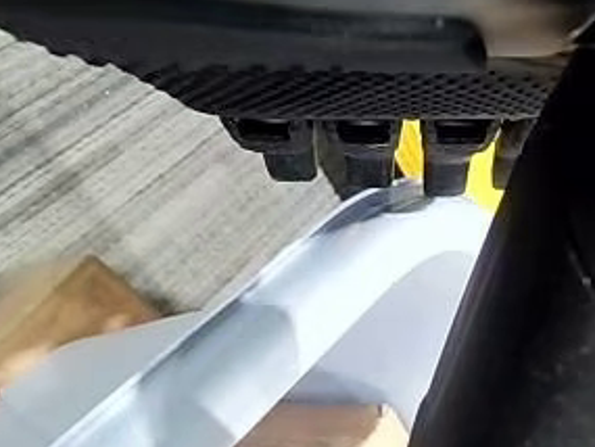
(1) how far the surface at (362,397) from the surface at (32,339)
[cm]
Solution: Approx. 26.9 cm
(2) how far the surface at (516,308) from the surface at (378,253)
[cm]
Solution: Approx. 13.8 cm
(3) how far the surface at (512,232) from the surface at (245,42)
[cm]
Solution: Approx. 3.4 cm
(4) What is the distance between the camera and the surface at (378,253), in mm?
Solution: Approx. 201 mm
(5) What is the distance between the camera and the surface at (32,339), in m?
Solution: Approx. 0.469 m
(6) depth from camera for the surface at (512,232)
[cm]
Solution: Approx. 6.5 cm
